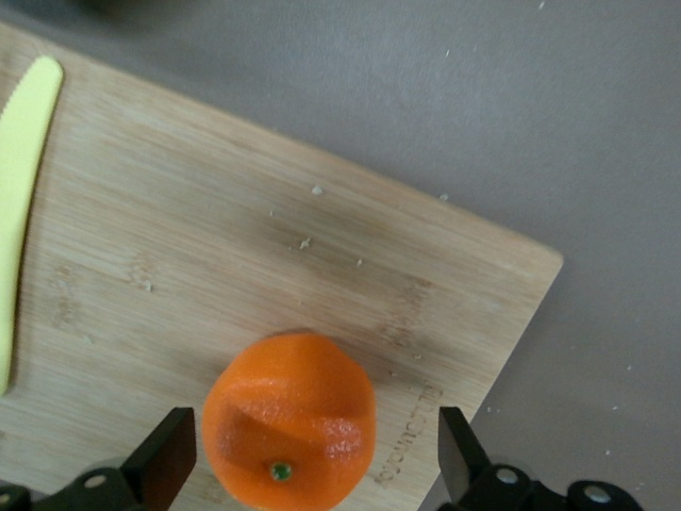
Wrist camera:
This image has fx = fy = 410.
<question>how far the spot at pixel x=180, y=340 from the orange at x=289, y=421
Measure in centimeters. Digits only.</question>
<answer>8.3</answer>
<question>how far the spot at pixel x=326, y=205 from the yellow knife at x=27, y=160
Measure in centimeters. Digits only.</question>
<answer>13.1</answer>
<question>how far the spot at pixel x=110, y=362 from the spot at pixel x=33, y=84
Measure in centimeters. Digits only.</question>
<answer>13.1</answer>
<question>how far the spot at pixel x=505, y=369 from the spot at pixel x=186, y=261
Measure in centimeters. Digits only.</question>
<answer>17.1</answer>
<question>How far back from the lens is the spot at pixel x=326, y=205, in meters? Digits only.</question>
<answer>0.182</answer>
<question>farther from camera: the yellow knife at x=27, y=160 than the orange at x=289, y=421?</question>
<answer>Yes</answer>
